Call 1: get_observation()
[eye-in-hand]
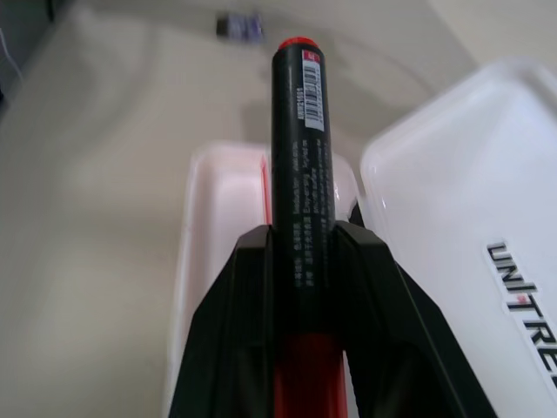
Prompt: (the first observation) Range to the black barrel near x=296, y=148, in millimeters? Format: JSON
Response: {"estimate_mm": 95}

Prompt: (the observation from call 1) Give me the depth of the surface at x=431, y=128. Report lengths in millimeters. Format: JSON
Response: {"estimate_mm": 163}

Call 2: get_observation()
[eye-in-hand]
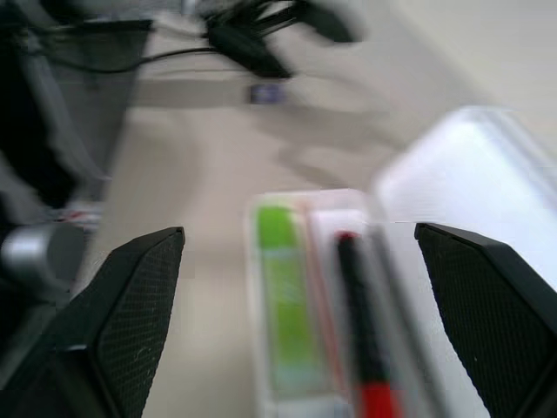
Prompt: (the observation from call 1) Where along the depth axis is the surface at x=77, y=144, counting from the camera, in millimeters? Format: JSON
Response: {"estimate_mm": 193}

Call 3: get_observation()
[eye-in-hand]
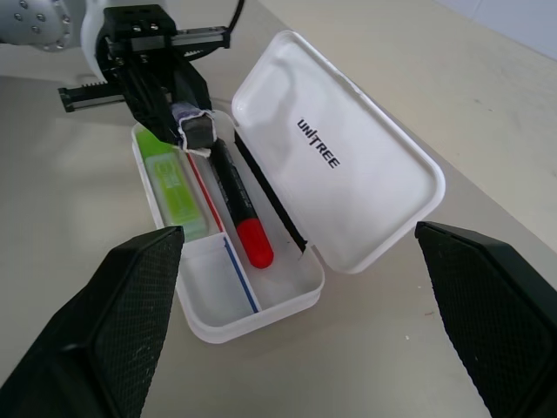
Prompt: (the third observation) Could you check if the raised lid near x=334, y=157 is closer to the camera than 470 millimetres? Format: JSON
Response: {"estimate": true}

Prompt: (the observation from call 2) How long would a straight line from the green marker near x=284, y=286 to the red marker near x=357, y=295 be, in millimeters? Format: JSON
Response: {"estimate_mm": 43}

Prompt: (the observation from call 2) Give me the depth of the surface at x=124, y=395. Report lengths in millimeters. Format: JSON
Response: {"estimate_mm": 62}

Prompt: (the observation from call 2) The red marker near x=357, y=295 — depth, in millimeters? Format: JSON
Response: {"estimate_mm": 198}

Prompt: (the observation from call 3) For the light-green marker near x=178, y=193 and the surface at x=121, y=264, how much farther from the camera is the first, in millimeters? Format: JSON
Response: {"estimate_mm": 178}

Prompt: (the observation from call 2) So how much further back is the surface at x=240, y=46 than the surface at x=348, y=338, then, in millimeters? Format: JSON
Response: {"estimate_mm": 61}

